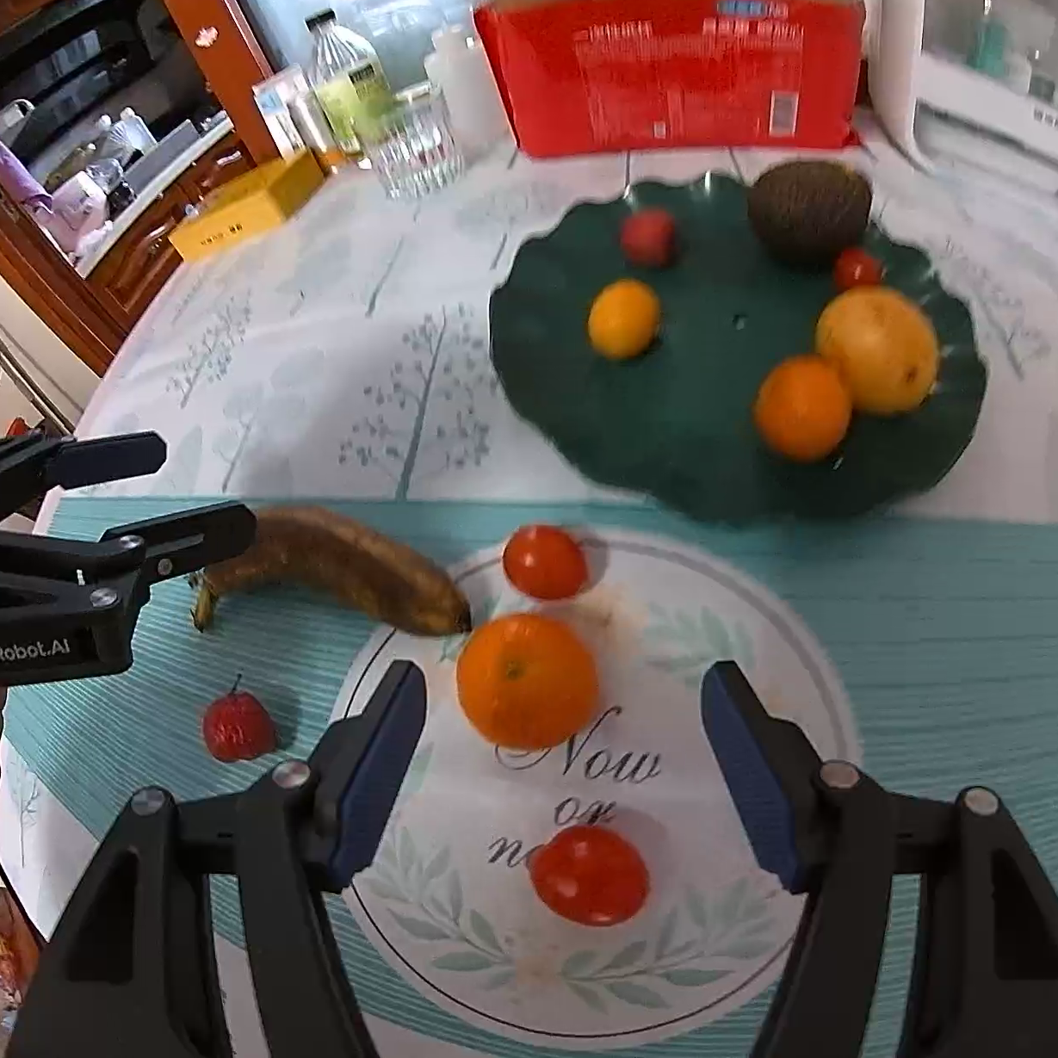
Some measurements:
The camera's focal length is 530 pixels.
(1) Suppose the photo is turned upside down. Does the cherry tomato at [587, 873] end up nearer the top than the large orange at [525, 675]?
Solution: Yes.
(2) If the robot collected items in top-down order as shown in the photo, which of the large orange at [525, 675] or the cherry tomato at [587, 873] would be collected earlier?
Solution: The large orange.
